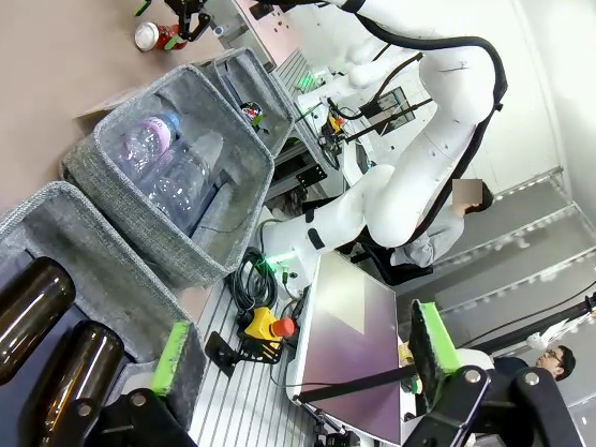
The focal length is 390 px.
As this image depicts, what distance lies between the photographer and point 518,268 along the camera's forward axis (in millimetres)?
3047

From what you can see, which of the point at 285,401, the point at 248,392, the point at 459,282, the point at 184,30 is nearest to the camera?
the point at 184,30

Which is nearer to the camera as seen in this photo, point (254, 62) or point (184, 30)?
point (184, 30)

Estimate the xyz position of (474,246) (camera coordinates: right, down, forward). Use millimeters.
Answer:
(1662, 214, 3410)

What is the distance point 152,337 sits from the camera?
38.9cm

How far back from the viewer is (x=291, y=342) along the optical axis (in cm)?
95.6

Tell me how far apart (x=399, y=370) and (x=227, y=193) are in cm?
42.6

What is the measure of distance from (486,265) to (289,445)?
3.011 metres

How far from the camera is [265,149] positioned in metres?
0.628

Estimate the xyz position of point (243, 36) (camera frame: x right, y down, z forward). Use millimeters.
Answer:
(-302, -1054, 2011)

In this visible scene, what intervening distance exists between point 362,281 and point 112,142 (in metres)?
1.015

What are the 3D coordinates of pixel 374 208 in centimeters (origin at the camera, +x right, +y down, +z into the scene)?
(17.1, -3.3, 85.7)

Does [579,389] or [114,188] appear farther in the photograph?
[579,389]

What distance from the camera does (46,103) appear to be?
1.258 ft

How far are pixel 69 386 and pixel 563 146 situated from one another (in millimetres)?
3654

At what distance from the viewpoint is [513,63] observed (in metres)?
2.515

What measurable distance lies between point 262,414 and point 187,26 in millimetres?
769

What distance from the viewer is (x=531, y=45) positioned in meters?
2.387

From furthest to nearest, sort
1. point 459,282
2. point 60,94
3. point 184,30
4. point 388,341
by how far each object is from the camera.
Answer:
point 459,282, point 388,341, point 184,30, point 60,94

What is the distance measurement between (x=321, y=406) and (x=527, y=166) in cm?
322.9

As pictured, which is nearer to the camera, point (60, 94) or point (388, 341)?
point (60, 94)

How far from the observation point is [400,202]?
79.4cm

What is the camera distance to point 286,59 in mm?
2035
